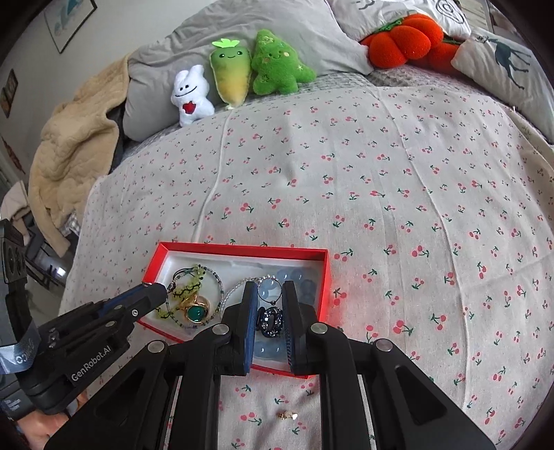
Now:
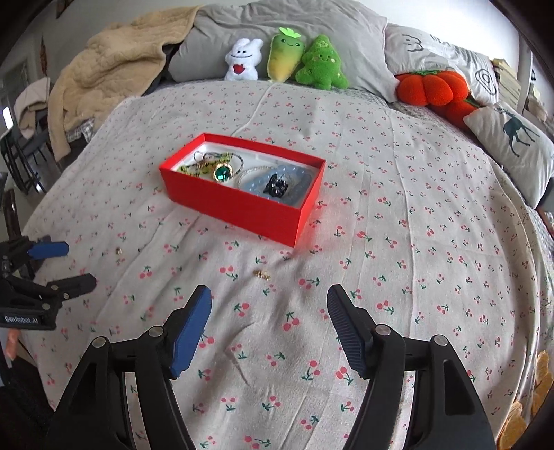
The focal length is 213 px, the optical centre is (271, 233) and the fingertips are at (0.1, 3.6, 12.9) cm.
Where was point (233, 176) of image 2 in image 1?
[212, 313]
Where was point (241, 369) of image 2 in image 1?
out of view
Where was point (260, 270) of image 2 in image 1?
[284, 412]
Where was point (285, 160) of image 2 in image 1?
[271, 260]
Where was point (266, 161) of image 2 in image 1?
[246, 265]
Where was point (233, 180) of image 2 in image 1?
[214, 316]
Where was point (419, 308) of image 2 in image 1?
[472, 392]
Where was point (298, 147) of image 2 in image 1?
[285, 208]
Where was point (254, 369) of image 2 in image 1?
out of view
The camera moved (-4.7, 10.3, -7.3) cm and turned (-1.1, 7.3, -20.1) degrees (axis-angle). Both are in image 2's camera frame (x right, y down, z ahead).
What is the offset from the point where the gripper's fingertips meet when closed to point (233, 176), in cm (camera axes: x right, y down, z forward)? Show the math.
Match in image 1: (212, 313)
Lens distortion: small
Without the rotation = (212, 313) rotated by (1.1, -7.3, 20.1) degrees = (158, 281)
Disparity in y = 281 - 176 = 105 px
Pixels from centre = 281 - 233 = 48 px
Depth = (focal length × move down - pixels from centre × move ahead) / disparity = (213 × 10.3 - 48 × (-7.3)) / 105 = (2193.9 - (-350.4)) / 105 = 2544.3 / 105 = 24.2 cm
Right of the camera ≈ -4.5 cm
Down from the camera ≈ -6.8 cm
Offset = (right, down, depth) - fingertips = (-4.5, -6.8, 24.2) - (0.1, 3.6, 12.9) = (-4.6, -10.4, 11.3) cm
Between the fingers? no
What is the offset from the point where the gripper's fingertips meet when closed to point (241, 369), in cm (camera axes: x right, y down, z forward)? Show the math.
Match in image 1: out of view, so can't triangulate
Depth by eye ≈ 13.6 cm
Right of the camera ≈ -2.2 cm
Down from the camera ≈ 10.3 cm
Offset = (right, down, depth) - fingertips = (-2.2, 10.3, 13.6) - (0.1, 3.6, 12.9) = (-2.3, 6.7, 0.7) cm
Between the fingers? no
